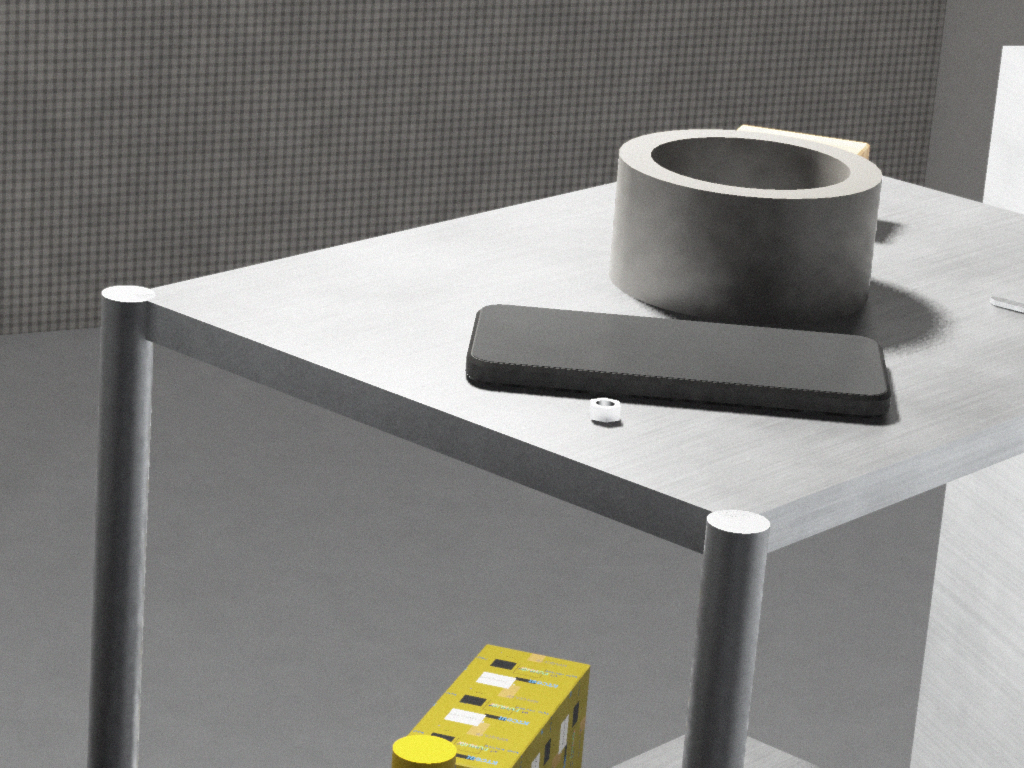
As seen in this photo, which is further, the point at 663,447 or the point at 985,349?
the point at 985,349

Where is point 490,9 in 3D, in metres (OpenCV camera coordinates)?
(-0.037, -0.653, 5.237)

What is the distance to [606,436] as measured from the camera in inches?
38.52

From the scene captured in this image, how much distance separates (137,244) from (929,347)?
4.06m

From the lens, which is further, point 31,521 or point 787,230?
point 31,521

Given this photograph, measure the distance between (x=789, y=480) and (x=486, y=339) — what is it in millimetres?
138

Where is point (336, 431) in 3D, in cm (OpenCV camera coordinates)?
(-27.4, 7.4, 469.1)

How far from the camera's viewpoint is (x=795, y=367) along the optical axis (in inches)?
40.74

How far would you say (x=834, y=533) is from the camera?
4.43 meters

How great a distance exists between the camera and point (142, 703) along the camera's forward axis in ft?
12.17

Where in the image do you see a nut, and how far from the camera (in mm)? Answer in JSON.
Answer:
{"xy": [604, 410], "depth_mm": 989}

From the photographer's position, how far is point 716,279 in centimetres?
110.3

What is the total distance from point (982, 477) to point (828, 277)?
0.76m

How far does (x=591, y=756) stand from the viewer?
3.66 metres

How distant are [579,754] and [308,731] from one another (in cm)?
193.1

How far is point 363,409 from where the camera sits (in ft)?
3.33

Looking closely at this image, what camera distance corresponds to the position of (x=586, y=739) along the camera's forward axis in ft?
12.16

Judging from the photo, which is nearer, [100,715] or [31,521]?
[100,715]
